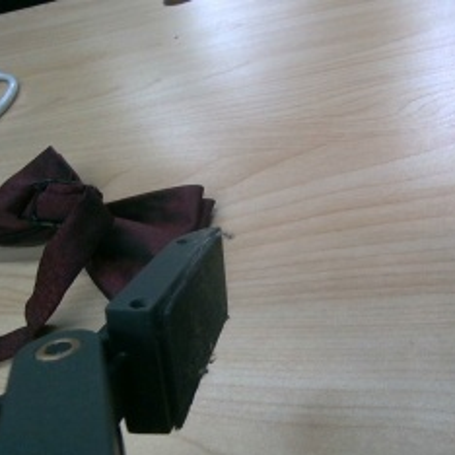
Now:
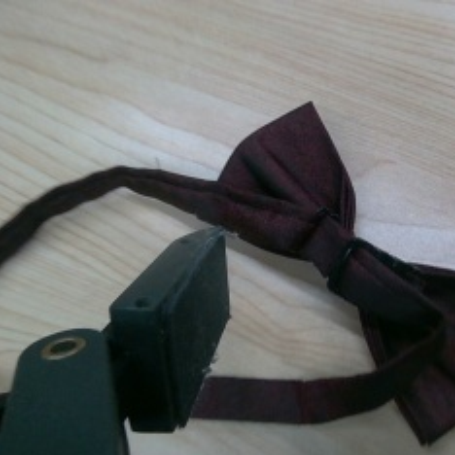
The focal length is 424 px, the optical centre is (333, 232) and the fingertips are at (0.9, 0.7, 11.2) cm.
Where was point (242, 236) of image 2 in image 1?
[4, 244]
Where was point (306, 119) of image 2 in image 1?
[48, 156]
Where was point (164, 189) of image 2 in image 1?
out of view
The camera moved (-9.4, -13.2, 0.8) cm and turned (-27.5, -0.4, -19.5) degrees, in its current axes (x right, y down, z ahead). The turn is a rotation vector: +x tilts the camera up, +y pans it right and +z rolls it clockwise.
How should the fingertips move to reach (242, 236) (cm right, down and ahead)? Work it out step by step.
In image 1: (4, 244)
Lens distortion: small
Corrected for the turn = (4, 244) rotated by (27.5, 0.4, 19.5) degrees = (4, -109)
Shift in y = -109 - 236 = -345 px
Pixels from centre = -109 - 232 = -341 px
Depth = (focal length * move down - pixels from centre * move ahead) / shift = (424 * (-13.2) - (-341) * 0.8) / (-345) = (-5596.8 - (-272.8)) / (-345) = -5324 / (-345) = 15.4 cm
Right of the camera = (x - centre x) * depth / focal length = (242 - 333) * 15.4 / 424 = -3.3 cm
Down from the camera = (y - centre y) * depth / focal length = (236 - 232) * 15.4 / 424 = 0.1 cm
Offset = (right, down, depth) - fingertips = (-3.3, 0.1, 15.4) - (0.9, 0.7, 11.2) = (-4.2, -0.6, 4.2) cm
Between the fingers? no
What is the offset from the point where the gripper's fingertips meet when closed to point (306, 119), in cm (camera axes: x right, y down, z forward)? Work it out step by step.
In image 1: (48, 156)
Lens distortion: small
Corrected for the turn = (48, 156) rotated by (27.5, 0.4, 19.5) degrees = (58, -225)
Shift in y = -225 - 119 = -344 px
Pixels from centre = -225 - 232 = -457 px
Depth = (focal length * move down - pixels from centre * move ahead) / shift = (424 * (-13.2) - (-457) * 0.8) / (-344) = (-5596.8 - (-365.6)) / (-344) = -5231.2 / (-344) = 15.2 cm
Right of the camera = (x - centre x) * depth / focal length = (306 - 333) * 15.2 / 424 = -1.0 cm
Down from the camera = (y - centre y) * depth / focal length = (119 - 232) * 15.2 / 424 = -4.1 cm
Offset = (right, down, depth) - fingertips = (-1.0, -4.1, 15.2) - (0.9, 0.7, 11.2) = (-1.9, -4.8, 4.0) cm
Between the fingers? no
